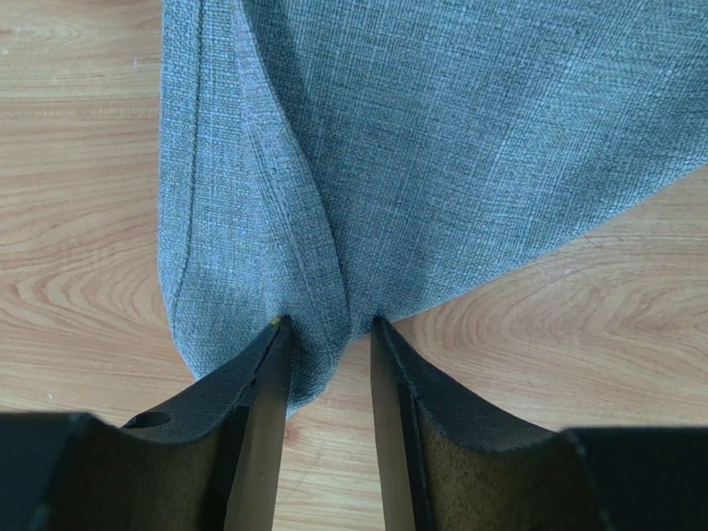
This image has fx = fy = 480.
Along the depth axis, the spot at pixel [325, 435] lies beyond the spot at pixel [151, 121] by 0.045 m.
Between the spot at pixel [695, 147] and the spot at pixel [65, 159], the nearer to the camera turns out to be the spot at pixel [695, 147].
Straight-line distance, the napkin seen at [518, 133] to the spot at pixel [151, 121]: 0.098 m.
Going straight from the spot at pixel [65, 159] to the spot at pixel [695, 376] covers 0.199 m.
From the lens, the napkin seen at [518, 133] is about 0.120 m away.
